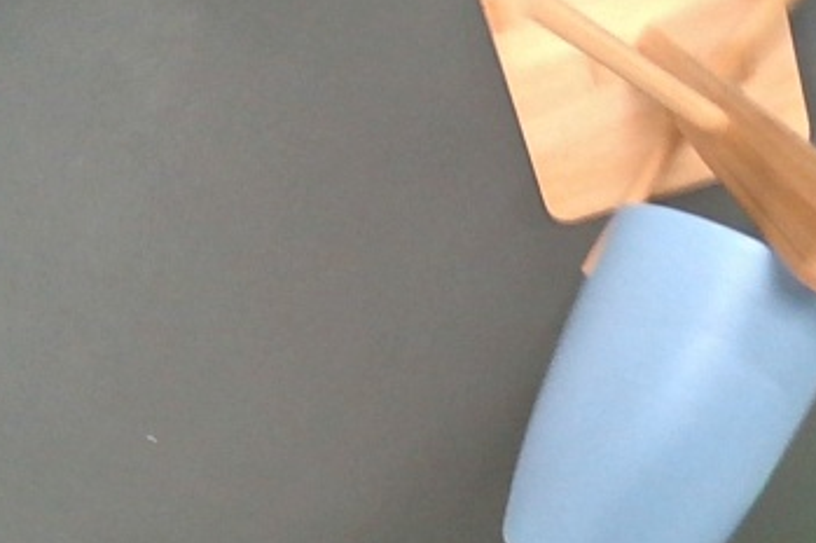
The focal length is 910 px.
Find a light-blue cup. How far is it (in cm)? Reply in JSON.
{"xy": [697, 354], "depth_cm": 24.1}
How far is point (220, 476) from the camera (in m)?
0.645
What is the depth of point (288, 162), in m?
0.557
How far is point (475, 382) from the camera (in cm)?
60.9
